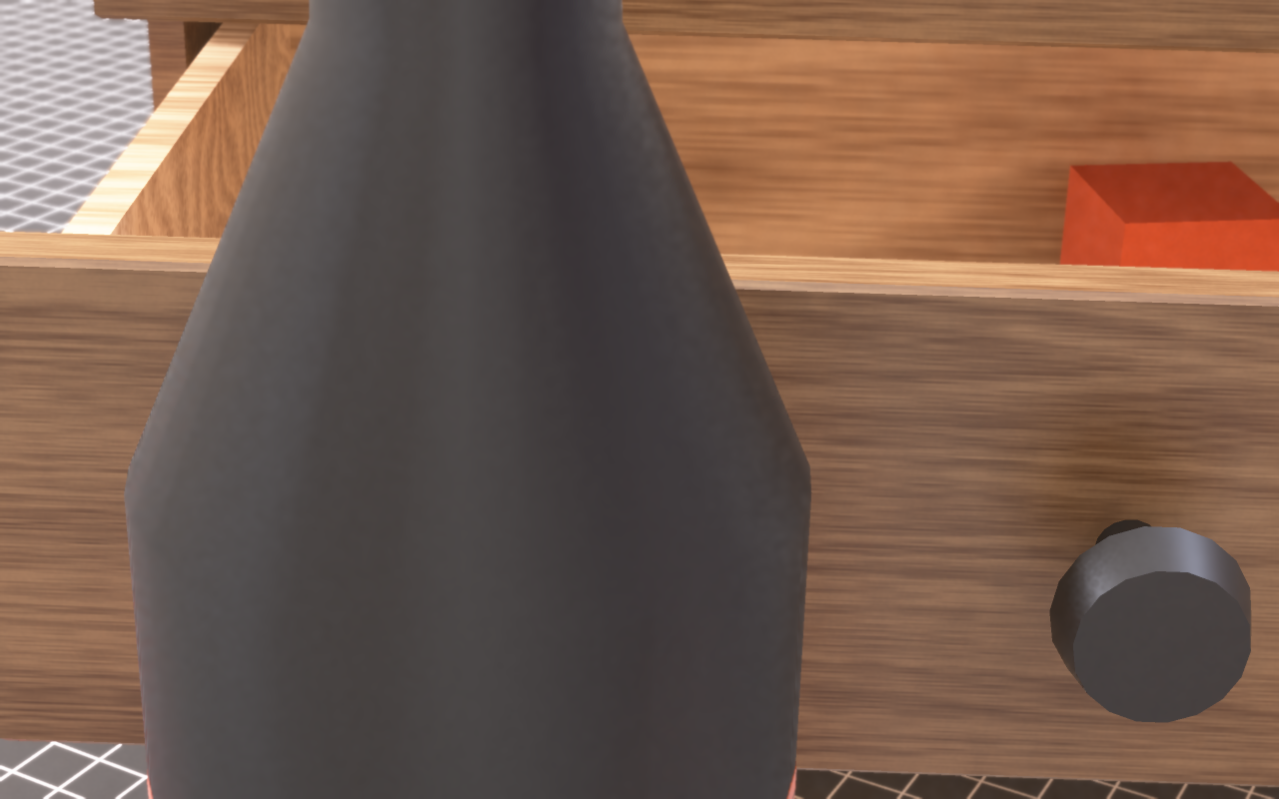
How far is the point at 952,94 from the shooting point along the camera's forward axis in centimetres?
52.4

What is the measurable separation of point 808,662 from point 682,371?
123mm

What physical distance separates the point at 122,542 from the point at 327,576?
12.6 centimetres

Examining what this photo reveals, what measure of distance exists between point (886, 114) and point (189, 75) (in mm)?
166

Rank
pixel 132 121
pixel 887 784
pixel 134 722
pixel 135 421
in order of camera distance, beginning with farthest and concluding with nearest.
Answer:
pixel 132 121 > pixel 887 784 > pixel 134 722 > pixel 135 421

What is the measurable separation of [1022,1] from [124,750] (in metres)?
0.280

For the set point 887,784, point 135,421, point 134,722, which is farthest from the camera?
point 887,784

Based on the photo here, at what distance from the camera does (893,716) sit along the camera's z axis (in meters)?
0.344

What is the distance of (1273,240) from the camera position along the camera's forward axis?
0.470m

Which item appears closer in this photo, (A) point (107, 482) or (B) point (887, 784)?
(A) point (107, 482)

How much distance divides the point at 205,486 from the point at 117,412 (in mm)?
105

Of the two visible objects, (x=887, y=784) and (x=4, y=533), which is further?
(x=887, y=784)

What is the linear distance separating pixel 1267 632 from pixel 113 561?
0.566 ft

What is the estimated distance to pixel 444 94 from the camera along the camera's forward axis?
21.6 cm

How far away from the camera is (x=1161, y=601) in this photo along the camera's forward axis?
30.2 cm

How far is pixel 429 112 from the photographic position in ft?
0.709

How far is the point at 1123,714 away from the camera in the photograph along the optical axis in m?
0.310

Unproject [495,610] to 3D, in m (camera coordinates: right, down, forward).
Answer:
(-0.014, 0.020, 0.218)

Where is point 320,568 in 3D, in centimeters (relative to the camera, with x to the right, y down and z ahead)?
(-3.1, 1.6, 21.9)

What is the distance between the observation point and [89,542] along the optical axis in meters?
0.336

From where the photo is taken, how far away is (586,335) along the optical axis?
220mm

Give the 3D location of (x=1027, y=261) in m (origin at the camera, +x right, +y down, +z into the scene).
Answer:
(0.093, -0.033, 0.541)

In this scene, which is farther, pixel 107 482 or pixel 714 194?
pixel 714 194
